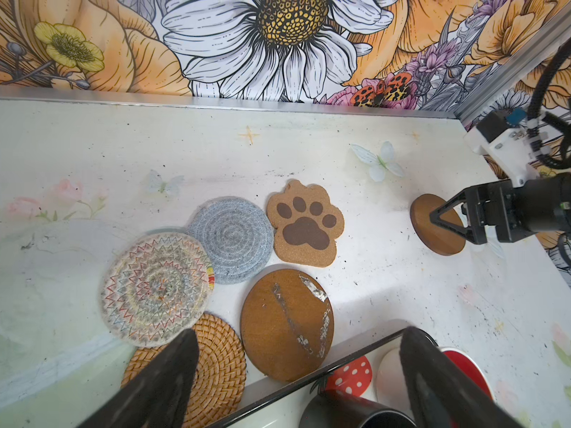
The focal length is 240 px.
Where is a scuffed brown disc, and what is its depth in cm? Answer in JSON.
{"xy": [286, 325], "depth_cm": 27.5}
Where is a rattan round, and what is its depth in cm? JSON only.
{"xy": [223, 355], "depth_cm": 24.7}
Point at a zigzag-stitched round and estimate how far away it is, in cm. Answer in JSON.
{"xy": [156, 285], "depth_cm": 25.1}
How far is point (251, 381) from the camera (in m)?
0.251
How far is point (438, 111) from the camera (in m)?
0.666
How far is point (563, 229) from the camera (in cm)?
25.1
